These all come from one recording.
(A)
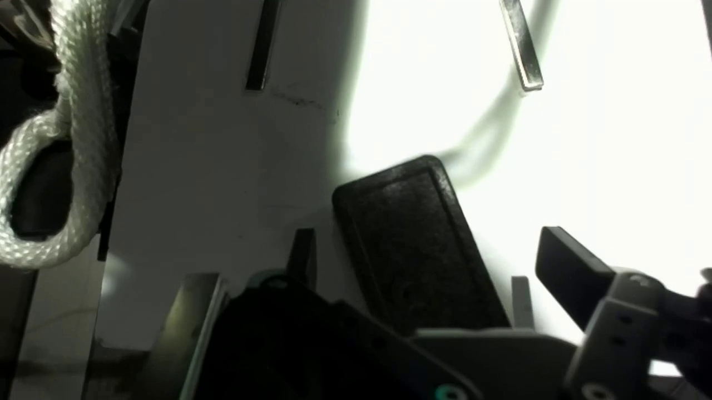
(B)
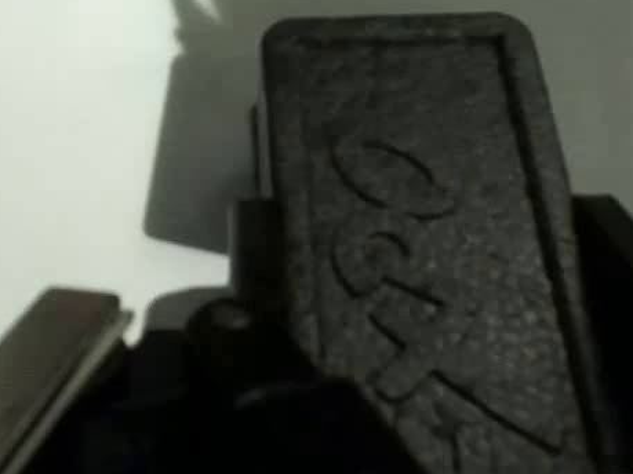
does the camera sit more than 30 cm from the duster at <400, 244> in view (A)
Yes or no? No.
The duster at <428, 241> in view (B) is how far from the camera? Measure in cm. 15.7 cm.
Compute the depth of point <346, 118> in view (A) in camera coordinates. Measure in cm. 21.2 cm.
